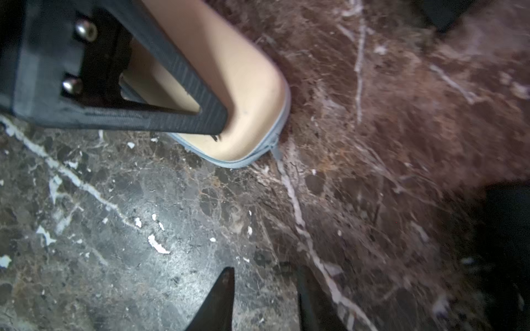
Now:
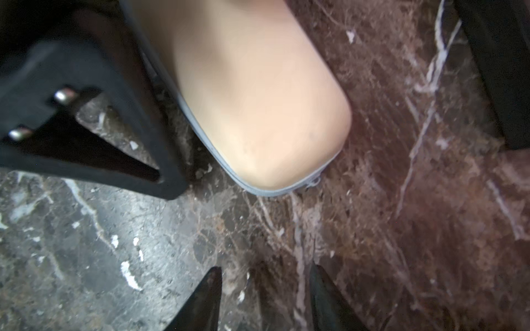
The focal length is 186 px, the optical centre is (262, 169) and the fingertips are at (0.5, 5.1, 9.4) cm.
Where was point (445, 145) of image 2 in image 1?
[383, 50]
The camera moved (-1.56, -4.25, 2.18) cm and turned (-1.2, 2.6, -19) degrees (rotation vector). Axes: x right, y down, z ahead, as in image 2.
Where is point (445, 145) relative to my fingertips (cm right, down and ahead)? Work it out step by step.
In image 1: (383, 50)
Lens distortion: small, but non-square pixels can throw off triangulation
Depth ≈ 13.8 cm
Right of the camera = (x - centre x) × depth / focal length = (445 - 262) × 13.8 / 186 = 13.6 cm
Down from the camera = (y - centre y) × depth / focal length = (145 - 169) × 13.8 / 186 = -1.8 cm
Offset = (right, down, depth) - fingertips = (13.6, -1.8, 13.8) - (0.5, 5.1, 9.4) = (13.1, -6.9, 4.4) cm
Between the fingers? no
